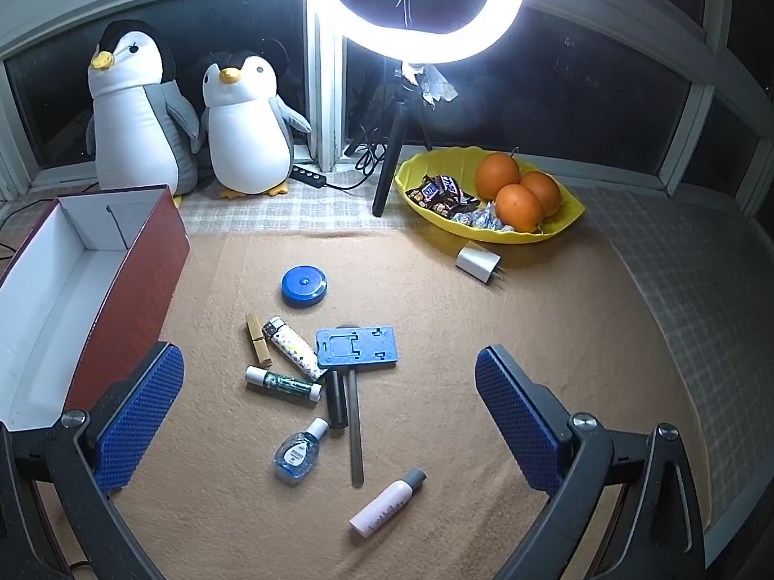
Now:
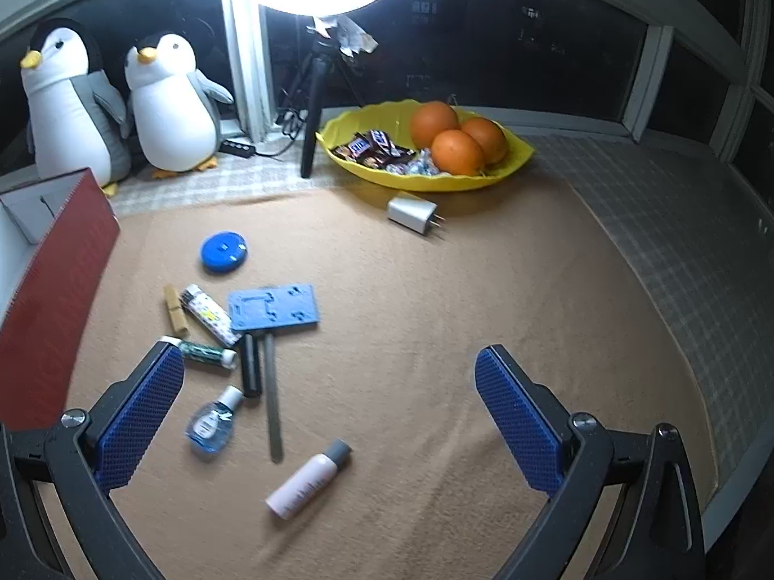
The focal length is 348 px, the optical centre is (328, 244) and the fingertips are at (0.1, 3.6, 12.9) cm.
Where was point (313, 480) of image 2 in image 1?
[393, 502]
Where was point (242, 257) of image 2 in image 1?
[323, 293]
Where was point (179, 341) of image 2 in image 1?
[264, 371]
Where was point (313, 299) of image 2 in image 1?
[393, 340]
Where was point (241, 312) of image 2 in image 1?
[328, 349]
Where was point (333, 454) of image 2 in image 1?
[410, 480]
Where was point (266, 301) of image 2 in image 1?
[351, 340]
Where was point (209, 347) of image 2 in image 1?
[295, 380]
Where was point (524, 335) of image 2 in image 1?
[565, 383]
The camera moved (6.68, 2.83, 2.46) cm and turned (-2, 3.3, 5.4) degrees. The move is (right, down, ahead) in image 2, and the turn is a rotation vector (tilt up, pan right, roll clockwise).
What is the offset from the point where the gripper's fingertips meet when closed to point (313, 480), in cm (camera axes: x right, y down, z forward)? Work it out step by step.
In image 1: (393, 502)
Lens distortion: too large to triangulate
Depth by eye ≈ 19.5 cm
Right of the camera ≈ -1.0 cm
Down from the camera ≈ 15.9 cm
From the fingertips = (right, down, depth) - fingertips = (-1.0, 15.9, 19.5) - (0.1, 3.6, 12.9) = (-1.1, 12.3, 6.6) cm
Between the fingers? no
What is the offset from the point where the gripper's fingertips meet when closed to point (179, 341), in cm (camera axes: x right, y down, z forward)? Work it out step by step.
In image 1: (264, 371)
Lens distortion: too large to triangulate
Depth by eye ≈ 27.8 cm
Right of the camera ≈ -13.1 cm
Down from the camera ≈ 8.5 cm
From the fingertips = (right, down, depth) - fingertips = (-13.1, 8.5, 27.8) - (0.1, 3.6, 12.9) = (-13.2, 4.9, 14.9) cm
Between the fingers? no
